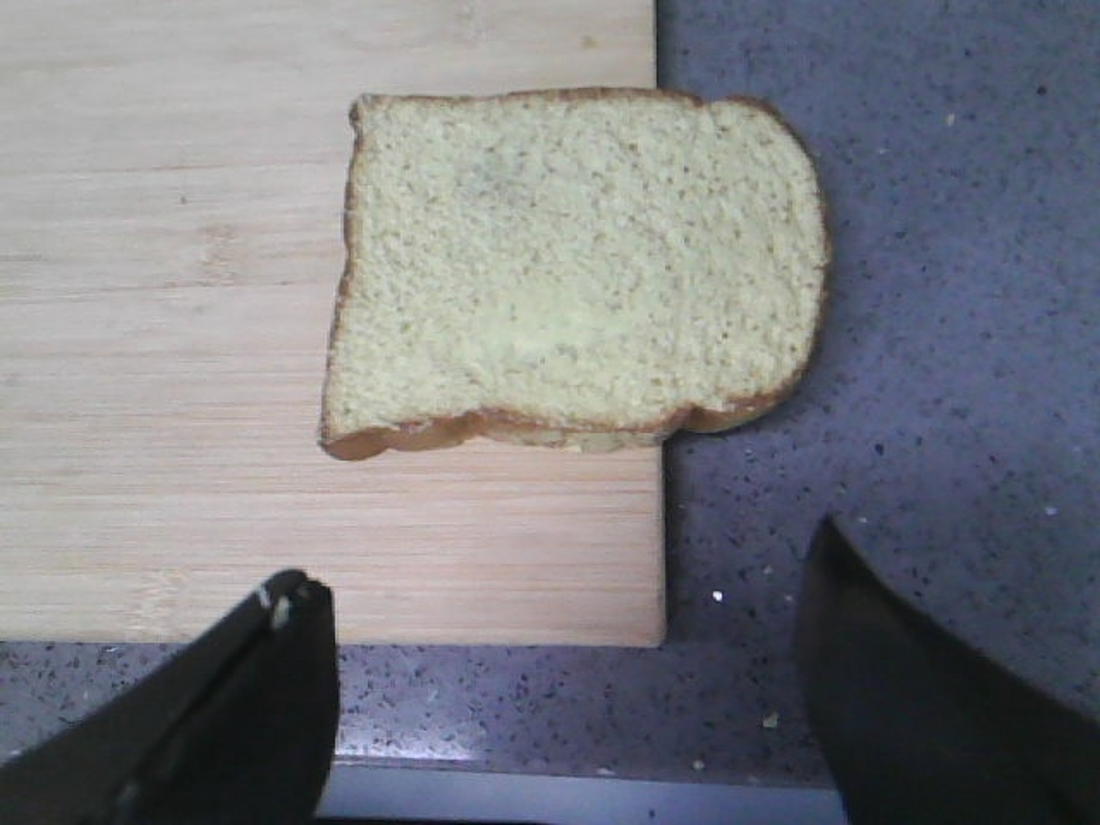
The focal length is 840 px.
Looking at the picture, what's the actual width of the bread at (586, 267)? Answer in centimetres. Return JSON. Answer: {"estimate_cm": 13.9}
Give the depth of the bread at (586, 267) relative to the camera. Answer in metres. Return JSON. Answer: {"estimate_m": 0.243}
